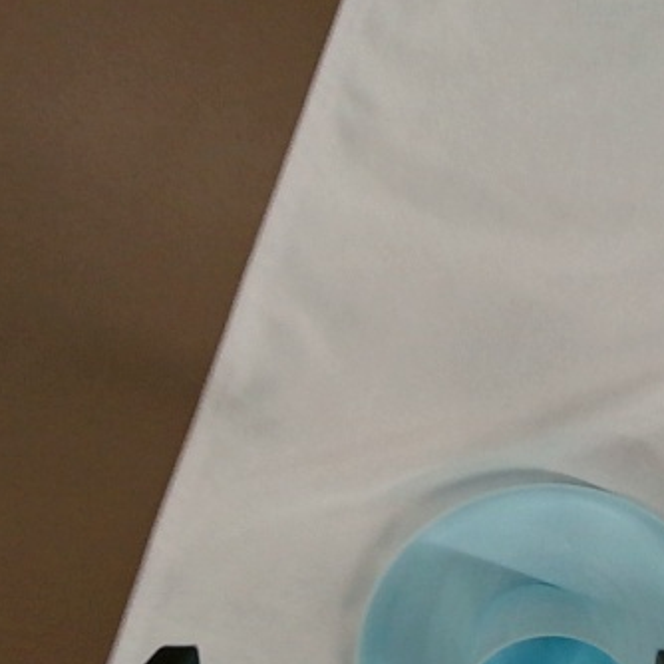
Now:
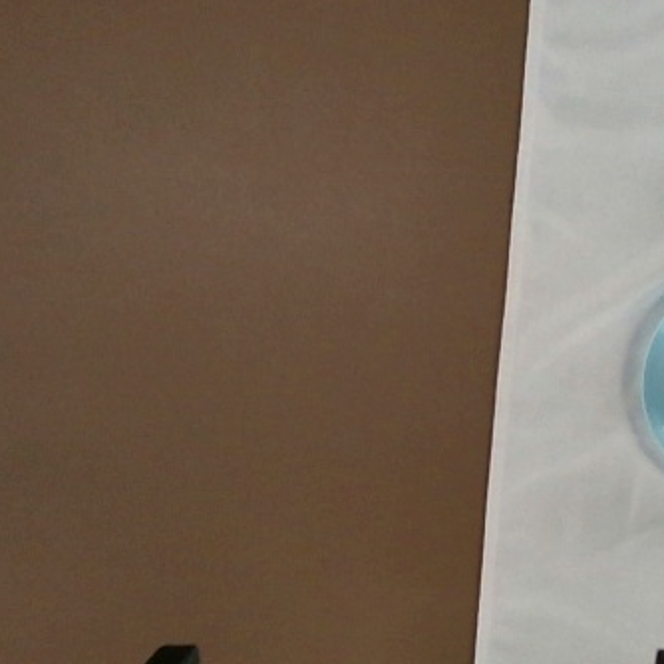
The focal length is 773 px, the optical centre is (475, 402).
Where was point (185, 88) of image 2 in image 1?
out of view
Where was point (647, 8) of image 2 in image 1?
[534, 40]
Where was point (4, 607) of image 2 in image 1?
out of view
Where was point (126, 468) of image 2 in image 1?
out of view
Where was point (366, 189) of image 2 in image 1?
[18, 184]
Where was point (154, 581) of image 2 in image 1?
out of view
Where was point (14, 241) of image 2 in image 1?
out of view
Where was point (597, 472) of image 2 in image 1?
out of view
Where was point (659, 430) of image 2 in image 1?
out of view
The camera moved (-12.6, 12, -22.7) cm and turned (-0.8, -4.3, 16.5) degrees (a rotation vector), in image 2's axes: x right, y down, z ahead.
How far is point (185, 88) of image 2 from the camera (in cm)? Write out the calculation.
Same point in image 1: out of view, so can't triangulate
Estimated depth ~ 59.5 cm
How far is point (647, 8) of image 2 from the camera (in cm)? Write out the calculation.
Same point in image 1: (534, 40)
Lens distortion: small
With the camera's turn undone = (534, 40) rotated by (0.8, 4.3, -16.5) degrees = (484, 15)
Parallax in x = 484 - 647 = -163 px
Pixels from centre = 484 - 475 = 9 px
Depth = (focal length * move right - pixels from centre * move ahead) / parallax = (773 * (-12.6) - 9 * (-22.7)) / (-163) = (-9739.8 - (-204.3)) / (-163) = -9535.5 / (-163) = 58.5 cm
